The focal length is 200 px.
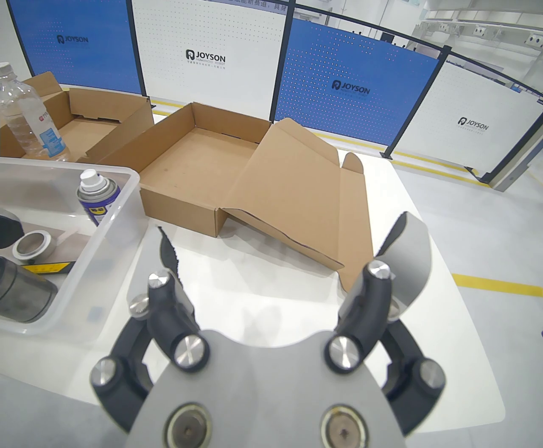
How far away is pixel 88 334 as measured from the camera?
210mm

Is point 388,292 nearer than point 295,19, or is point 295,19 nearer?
point 388,292

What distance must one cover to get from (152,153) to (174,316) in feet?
1.43

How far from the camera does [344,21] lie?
5.570 feet

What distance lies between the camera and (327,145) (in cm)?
52.2

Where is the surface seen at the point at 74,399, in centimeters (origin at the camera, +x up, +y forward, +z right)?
(-18.1, 17.1, -19.2)

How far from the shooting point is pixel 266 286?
11.27 inches

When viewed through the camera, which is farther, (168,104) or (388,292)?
(168,104)

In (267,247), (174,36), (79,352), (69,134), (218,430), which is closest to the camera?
(218,430)

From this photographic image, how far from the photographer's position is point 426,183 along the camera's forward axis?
203.1cm

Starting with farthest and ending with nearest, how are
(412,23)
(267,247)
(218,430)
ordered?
(412,23) > (267,247) > (218,430)

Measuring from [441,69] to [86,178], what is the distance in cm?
262.3

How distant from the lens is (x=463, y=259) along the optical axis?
141.1 cm

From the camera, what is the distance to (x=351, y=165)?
1.688ft

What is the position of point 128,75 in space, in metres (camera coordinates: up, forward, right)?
(1.504, 2.067, -1.530)

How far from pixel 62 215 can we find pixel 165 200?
0.577 feet

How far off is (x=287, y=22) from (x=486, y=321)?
2.62 metres

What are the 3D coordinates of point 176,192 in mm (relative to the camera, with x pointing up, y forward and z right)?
(42, 374, -173)

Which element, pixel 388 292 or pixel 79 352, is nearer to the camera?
pixel 388 292

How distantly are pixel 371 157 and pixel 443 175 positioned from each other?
2.34 meters

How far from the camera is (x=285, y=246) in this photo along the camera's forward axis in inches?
13.25

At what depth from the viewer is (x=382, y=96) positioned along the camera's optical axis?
1950mm

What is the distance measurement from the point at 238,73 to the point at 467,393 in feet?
8.08
